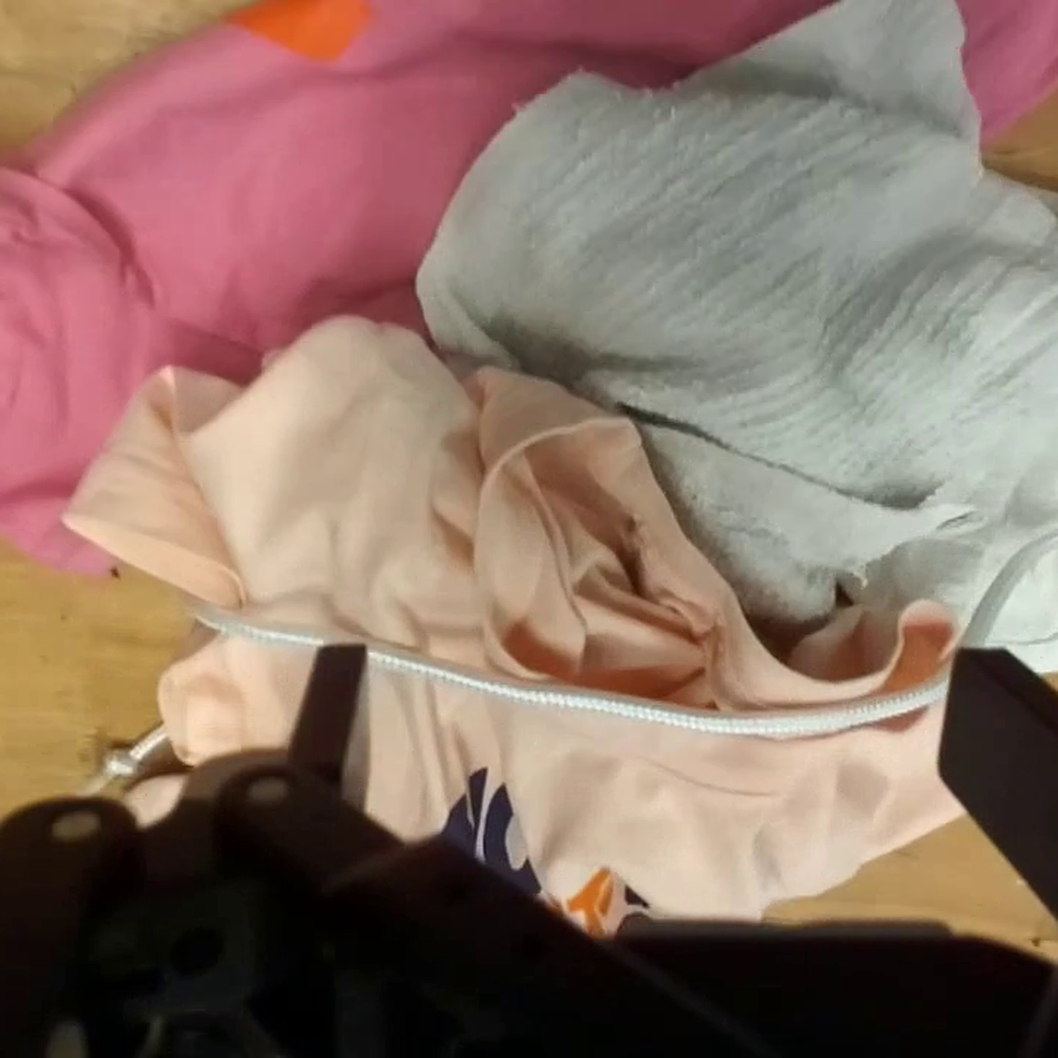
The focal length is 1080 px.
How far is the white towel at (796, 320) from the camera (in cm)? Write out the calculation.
Actual size ~ 13.5 cm
Edge pixels: (661, 478), (975, 112)
Apparent size = sqrt((975 - 661)**2 + (478 - 112)**2) = 482 px
Depth = focal length * actual size / apparent size = 1080 * 13.5 / 482 = 30.2 cm
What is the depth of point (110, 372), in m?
0.346
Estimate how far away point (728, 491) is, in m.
0.281
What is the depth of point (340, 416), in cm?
27.8
